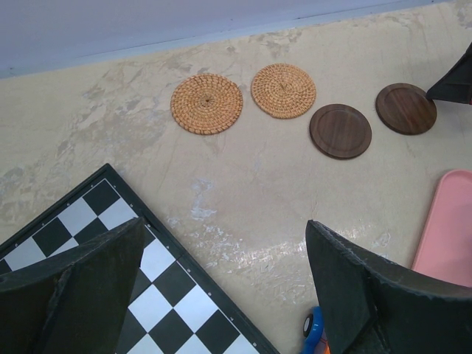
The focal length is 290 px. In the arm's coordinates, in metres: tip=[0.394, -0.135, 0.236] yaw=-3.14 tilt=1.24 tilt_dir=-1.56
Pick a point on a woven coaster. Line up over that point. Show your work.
Woven coaster: pixel (207, 101)
Where the gripper would land: (234, 269)
Error right in the image ≈ -0.043 m
Error up in the image ≈ 0.240 m
Image right, in the arm's axes = (cos(yaw), sin(yaw)) = (cos(-3.14), sin(-3.14)) = (-1.000, -0.002)
Image up, in the arm's axes = (-sin(yaw), cos(yaw)) = (0.002, -1.000)
Move = error right * image right + error up * image up = -0.043 * (-1.000, -0.002) + 0.240 * (0.002, -1.000) = (0.043, -0.240) m
New position = tip + move = (0.394, -0.135) + (0.043, -0.240) = (0.437, -0.375) m
Distance to move = sqrt(0.043^2 + (-0.240)^2) = 0.244 m
Lined up already (within 0.02 m)? 0.244 >= 0.02, so no
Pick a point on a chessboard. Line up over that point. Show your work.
Chessboard: pixel (179, 313)
Where the gripper would land: (234, 269)
Error right in the image ≈ -0.059 m
Error up in the image ≈ -0.048 m
Image right, in the arm's axes = (cos(yaw), sin(yaw)) = (cos(-3.14), sin(-3.14)) = (-1.000, -0.002)
Image up, in the arm's axes = (-sin(yaw), cos(yaw)) = (0.002, -1.000)
Move = error right * image right + error up * image up = -0.059 * (-1.000, -0.002) + (-0.048) * (0.002, -1.000) = (0.059, 0.048) m
New position = tip + move = (0.394, -0.135) + (0.059, 0.048) = (0.453, -0.087) m
Distance to move = sqrt(0.059^2 + 0.048^2) = 0.076 m
Lined up already (within 0.02 m)? 0.076 >= 0.02, so no
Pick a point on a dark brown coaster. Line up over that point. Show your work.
Dark brown coaster: pixel (340, 129)
Where the gripper would land: (234, 269)
Error right in the image ≈ 0.150 m
Error up in the image ≈ 0.193 m
Image right, in the arm's axes = (cos(yaw), sin(yaw)) = (cos(-3.14), sin(-3.14)) = (-1.000, -0.002)
Image up, in the arm's axes = (-sin(yaw), cos(yaw)) = (0.002, -1.000)
Move = error right * image right + error up * image up = 0.150 * (-1.000, -0.002) + 0.193 * (0.002, -1.000) = (-0.150, -0.193) m
New position = tip + move = (0.394, -0.135) + (-0.150, -0.193) = (0.244, -0.328) m
Distance to move = sqrt((-0.150)^2 + (-0.193)^2) = 0.244 m
Lined up already (within 0.02 m)? 0.244 >= 0.02, so no
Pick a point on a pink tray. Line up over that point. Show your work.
Pink tray: pixel (443, 258)
Where the gripper would land: (234, 269)
Error right in the image ≈ 0.260 m
Error up in the image ≈ 0.013 m
Image right, in the arm's axes = (cos(yaw), sin(yaw)) = (cos(-3.14), sin(-3.14)) = (-1.000, -0.002)
Image up, in the arm's axes = (-sin(yaw), cos(yaw)) = (0.002, -1.000)
Move = error right * image right + error up * image up = 0.260 * (-1.000, -0.002) + 0.013 * (0.002, -1.000) = (-0.260, -0.014) m
New position = tip + move = (0.394, -0.135) + (-0.260, -0.014) = (0.134, -0.149) m
Distance to move = sqrt((-0.260)^2 + (-0.014)^2) = 0.260 m
Lined up already (within 0.02 m)? 0.260 >= 0.02, so no
